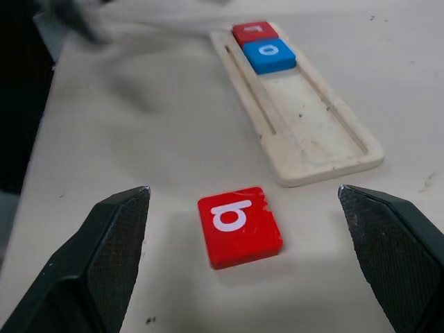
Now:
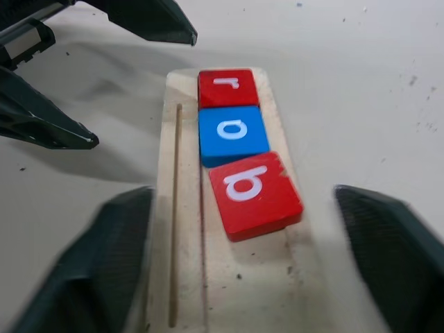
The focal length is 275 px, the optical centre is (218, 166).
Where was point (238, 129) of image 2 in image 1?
[272, 49]
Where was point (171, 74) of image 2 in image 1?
[212, 32]
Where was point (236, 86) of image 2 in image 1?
[260, 29]
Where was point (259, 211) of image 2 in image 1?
moved
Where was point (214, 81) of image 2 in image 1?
[245, 29]
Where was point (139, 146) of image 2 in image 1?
[208, 71]
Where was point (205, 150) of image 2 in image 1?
[258, 59]
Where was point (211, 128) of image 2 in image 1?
[255, 51]
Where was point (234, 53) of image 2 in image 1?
[250, 16]
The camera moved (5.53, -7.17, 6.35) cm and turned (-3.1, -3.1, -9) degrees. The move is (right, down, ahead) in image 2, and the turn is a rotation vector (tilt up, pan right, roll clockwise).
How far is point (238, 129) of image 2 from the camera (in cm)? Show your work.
In image 1: (272, 49)
Lens distortion: small
Corrected for the turn = (272, 49) rotated by (3.1, 3.1, 9) degrees = (309, 41)
Disparity in y = 41 − 129 = -88 px
Pixels from centre = 41 − 166 = -125 px
Depth = (focal length × move down − pixels from centre × move ahead) / disparity = (275 × (-7.17) − (-125) × 6.35) / (-88) = (-1971.75 − (-793.75)) / (-88) = -1178 / (-88) = 13.4 cm
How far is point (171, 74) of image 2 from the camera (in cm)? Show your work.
In image 1: (212, 32)
Lens distortion: small
Corrected for the turn = (212, 32) rotated by (3.1, 3.1, 9) degrees = (250, 15)
Disparity in x = 250 − 171 = 79 px
Pixels from centre = 250 − 218 = 32 px
Depth = (focal length × move right − pixels from centre × move ahead) / disparity = (275 × 5.53 − 32 × 6.35) / 79 = (1520.75 − 203.2) / 79 = 1317.55 / 79 = 16.7 cm
